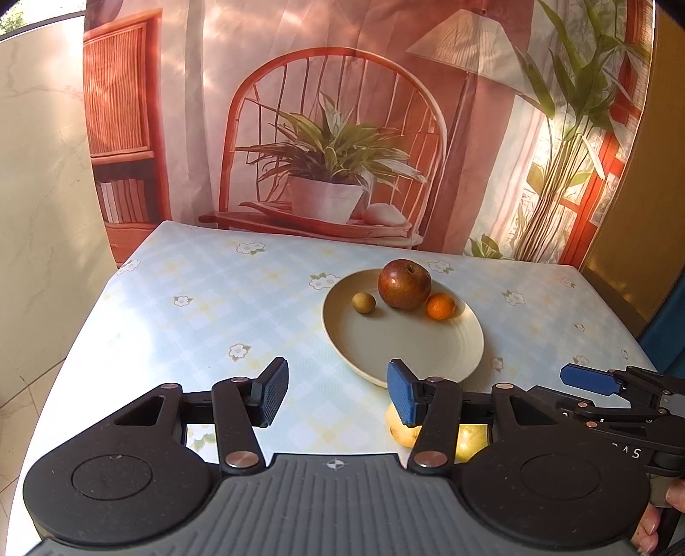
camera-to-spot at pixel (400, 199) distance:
598 mm.
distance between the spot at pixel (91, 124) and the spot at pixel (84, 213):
340 mm.
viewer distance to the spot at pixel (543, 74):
416 mm.
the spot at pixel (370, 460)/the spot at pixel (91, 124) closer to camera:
The spot at pixel (370, 460).
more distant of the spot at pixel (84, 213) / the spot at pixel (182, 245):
The spot at pixel (84, 213).
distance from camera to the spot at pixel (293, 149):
534 mm.
